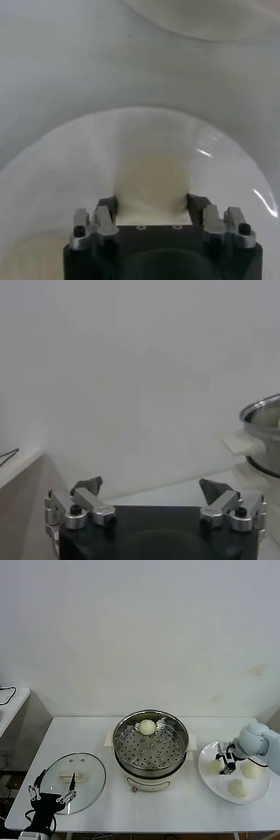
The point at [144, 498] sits 69.4 cm from the camera.
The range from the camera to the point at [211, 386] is 68.3 cm.
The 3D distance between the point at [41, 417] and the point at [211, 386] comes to 48.8 cm.
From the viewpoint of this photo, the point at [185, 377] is 68.3 cm away.
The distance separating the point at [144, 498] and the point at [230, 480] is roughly 23.8 cm.
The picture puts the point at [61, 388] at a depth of 70.4 cm.
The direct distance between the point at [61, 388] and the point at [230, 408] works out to 47.5 cm.
